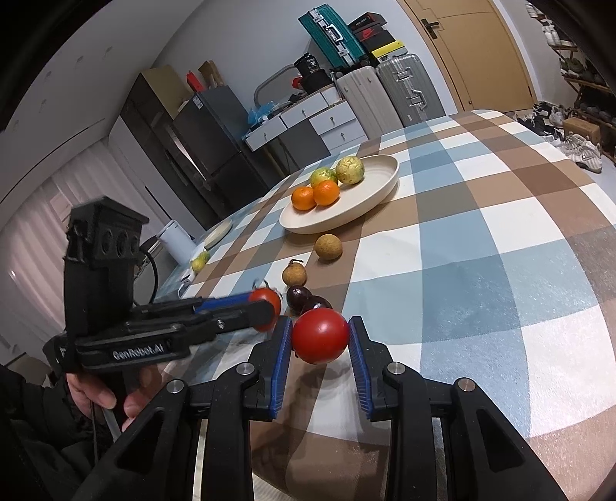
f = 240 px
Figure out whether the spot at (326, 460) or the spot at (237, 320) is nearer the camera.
the spot at (326, 460)
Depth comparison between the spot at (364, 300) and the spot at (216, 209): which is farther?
the spot at (216, 209)
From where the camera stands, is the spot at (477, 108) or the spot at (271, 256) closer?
the spot at (271, 256)
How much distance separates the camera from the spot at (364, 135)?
approx. 169.8 cm
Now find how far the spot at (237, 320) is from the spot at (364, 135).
approx. 194.9 cm
